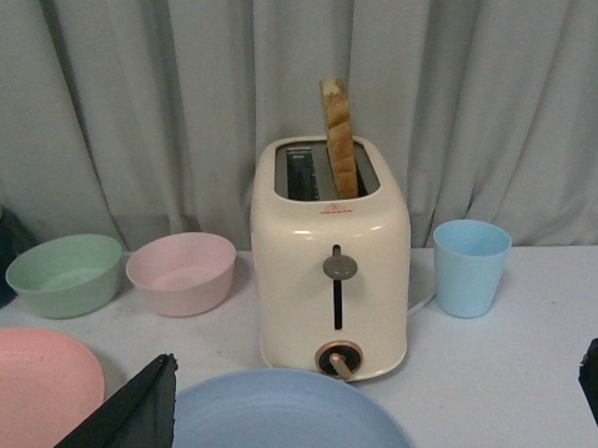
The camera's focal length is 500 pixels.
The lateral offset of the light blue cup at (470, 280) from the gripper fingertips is 138 mm right.
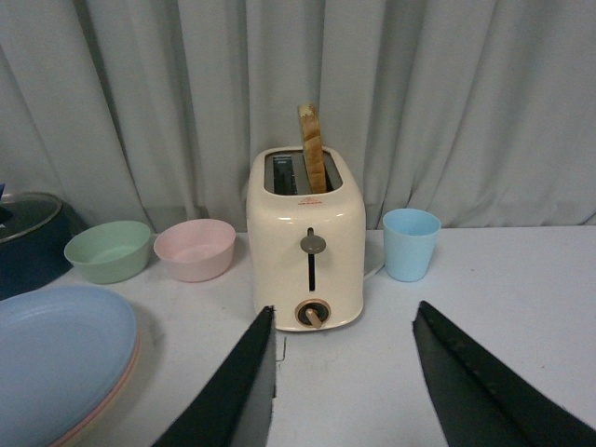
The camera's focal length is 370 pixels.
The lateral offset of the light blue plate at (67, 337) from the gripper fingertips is 278 mm left.
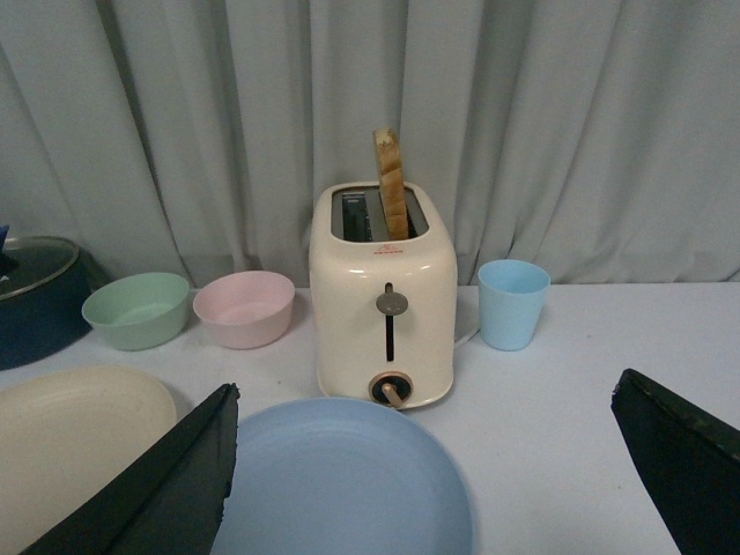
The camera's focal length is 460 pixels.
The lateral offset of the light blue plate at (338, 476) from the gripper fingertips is 35 mm left.
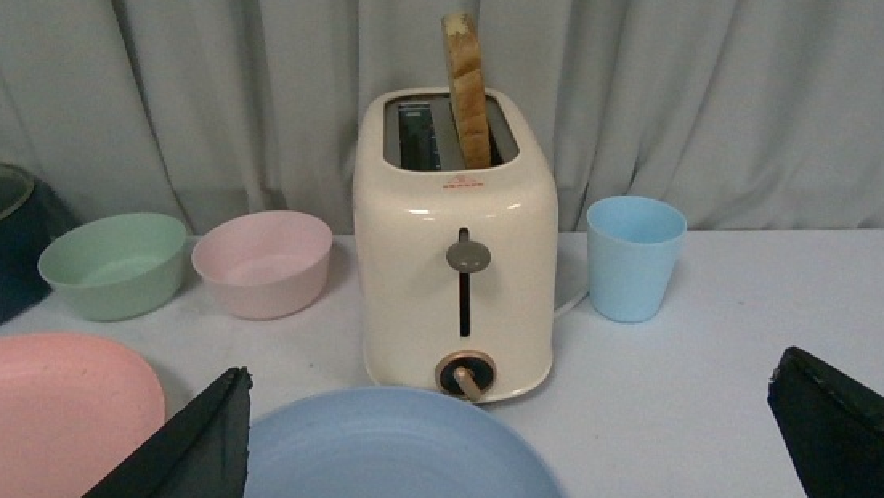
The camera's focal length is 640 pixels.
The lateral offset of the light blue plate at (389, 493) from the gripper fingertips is 35 mm left.
